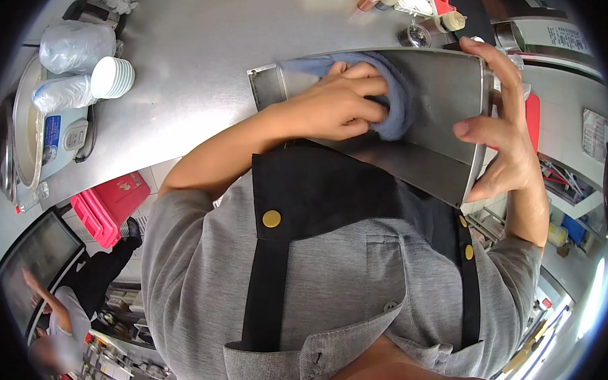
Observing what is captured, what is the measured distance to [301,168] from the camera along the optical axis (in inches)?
7.75

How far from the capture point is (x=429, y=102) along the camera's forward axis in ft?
0.656

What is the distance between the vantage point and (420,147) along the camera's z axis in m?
0.270

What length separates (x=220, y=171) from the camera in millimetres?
250

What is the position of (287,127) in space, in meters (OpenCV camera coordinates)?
(-0.020, -0.077, 0.246)

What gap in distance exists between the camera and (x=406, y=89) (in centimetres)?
20.6

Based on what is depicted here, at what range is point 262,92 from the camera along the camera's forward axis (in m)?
0.436

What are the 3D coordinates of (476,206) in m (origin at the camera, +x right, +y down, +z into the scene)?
(2.147, 0.212, 1.911)

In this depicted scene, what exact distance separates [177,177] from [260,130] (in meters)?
0.135

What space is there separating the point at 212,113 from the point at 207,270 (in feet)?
1.450

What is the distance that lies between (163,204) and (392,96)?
30.4 cm

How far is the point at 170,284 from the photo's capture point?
5.44 inches

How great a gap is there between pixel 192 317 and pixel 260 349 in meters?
0.057

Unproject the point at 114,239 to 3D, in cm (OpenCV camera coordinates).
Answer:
(-109.9, 28.6, 79.5)

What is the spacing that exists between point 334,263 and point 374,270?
0.102 ft

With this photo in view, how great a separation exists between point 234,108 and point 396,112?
40.3 cm

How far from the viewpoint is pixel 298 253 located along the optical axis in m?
0.155

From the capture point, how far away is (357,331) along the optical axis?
104 millimetres
